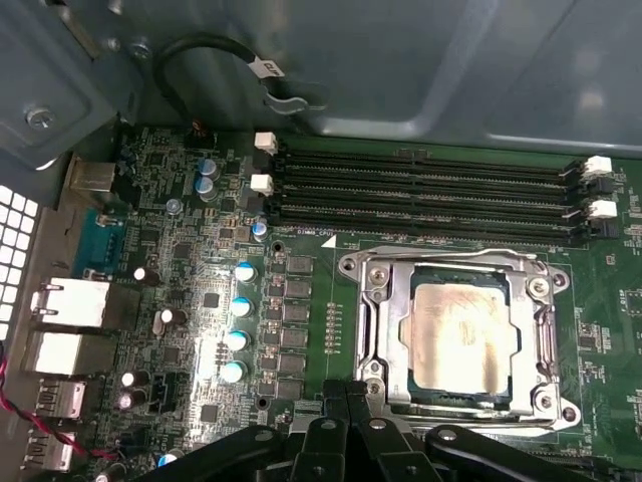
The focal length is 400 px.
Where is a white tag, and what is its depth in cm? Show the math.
Position in the image: (264, 69)
Endpoints: (250, 67), (278, 67)
Apparent span = 278 − 250 = 28 px
True span ≈ 1.1 cm
Distance = focal length × true span / apparent span = 400 × 1.1 / 28 = 15.7 cm
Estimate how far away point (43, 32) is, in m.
0.106
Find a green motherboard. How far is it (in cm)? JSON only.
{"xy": [195, 248], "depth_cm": 17.8}
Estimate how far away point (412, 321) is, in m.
0.165
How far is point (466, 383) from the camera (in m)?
0.158
